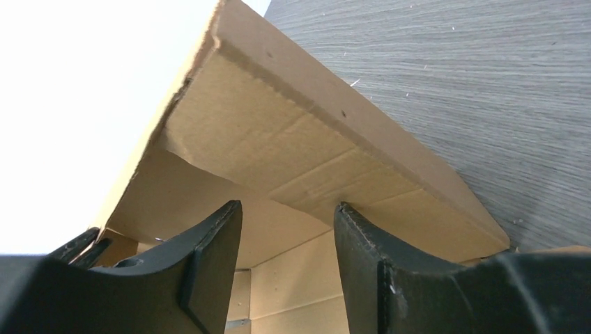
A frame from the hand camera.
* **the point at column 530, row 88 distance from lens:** 0.185 meters
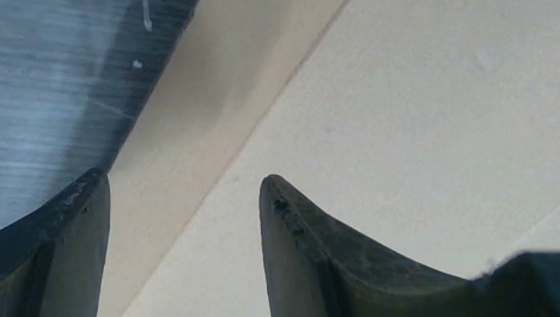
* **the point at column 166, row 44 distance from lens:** 0.155 meters
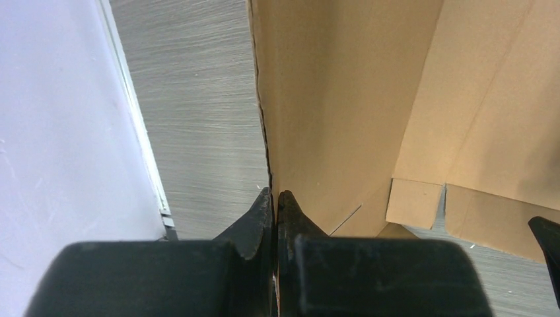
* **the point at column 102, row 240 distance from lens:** 0.548 meters
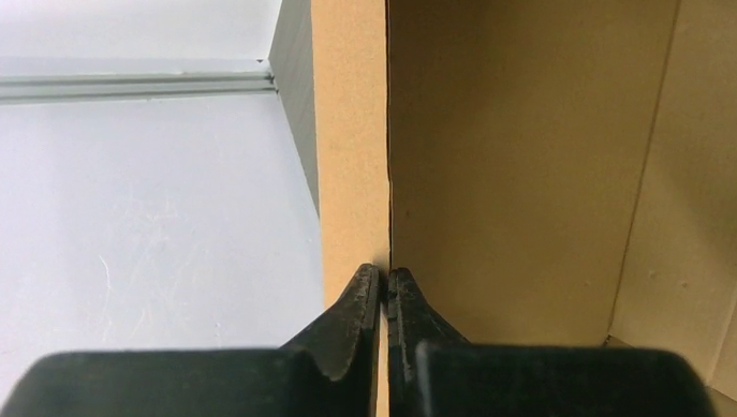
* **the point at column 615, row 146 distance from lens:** 0.236 meters
